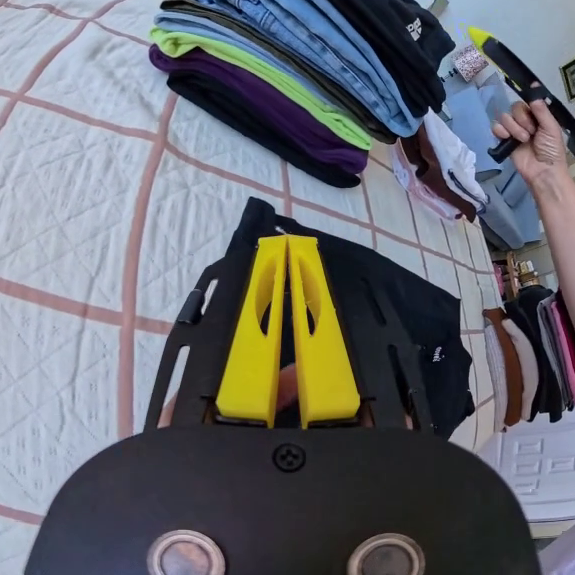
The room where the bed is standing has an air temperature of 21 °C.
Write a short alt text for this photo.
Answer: Yellow-fingered gripper above a dark garment on a bed with piles of folded clothes.
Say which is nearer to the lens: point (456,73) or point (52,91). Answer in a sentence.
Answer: For point (456,73) versus point (52,91), closer to the camera is point (52,91).
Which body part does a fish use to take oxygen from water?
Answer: A fish uses its gills to take oxygen from water.
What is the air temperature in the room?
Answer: 21 °C
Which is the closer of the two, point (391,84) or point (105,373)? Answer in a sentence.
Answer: Looking at point (391,84) and point (105,373), the camera sits closer to point (105,373).
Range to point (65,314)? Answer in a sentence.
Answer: The estimated depth of point (65,314) from the camera is 21.4 cm.
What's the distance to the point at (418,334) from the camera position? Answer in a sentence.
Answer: The z-distance from the camera to the point at (418,334) is 53.1 cm.
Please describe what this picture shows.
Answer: A black gripper with yellow fingers is held over a dark garment on a quilted bed cover, with stacks of folded clothes nearby and a hand holding another yellow-tipped tool at the right.
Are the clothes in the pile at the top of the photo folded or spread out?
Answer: They are folded and stacked.
